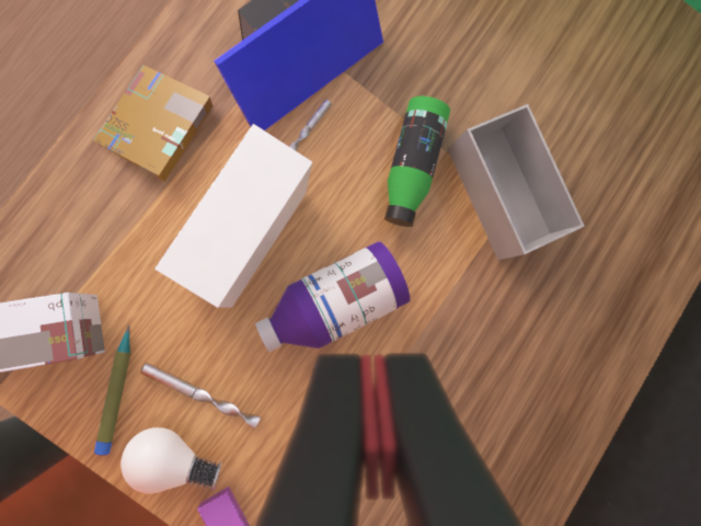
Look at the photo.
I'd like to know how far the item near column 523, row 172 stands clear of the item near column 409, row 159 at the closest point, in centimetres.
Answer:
1.2 centimetres
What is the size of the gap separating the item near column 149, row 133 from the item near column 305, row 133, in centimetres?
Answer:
8.7 centimetres
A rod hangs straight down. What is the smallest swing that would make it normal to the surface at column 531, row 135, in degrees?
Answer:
90 degrees
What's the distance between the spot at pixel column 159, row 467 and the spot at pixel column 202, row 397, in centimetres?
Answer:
7.3 centimetres
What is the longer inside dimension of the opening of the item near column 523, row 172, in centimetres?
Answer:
12.7 centimetres
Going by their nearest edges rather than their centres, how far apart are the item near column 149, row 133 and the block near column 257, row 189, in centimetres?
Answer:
6.8 centimetres
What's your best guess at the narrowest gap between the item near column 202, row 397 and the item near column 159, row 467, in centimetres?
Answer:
3.3 centimetres
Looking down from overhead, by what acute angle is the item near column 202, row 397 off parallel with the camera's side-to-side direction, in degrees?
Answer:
27 degrees
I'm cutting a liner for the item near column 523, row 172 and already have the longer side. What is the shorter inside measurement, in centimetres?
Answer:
6.4 centimetres
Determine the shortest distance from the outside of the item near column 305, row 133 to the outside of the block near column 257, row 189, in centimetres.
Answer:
1.5 centimetres
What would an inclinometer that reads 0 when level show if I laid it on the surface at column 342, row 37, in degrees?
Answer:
58 degrees
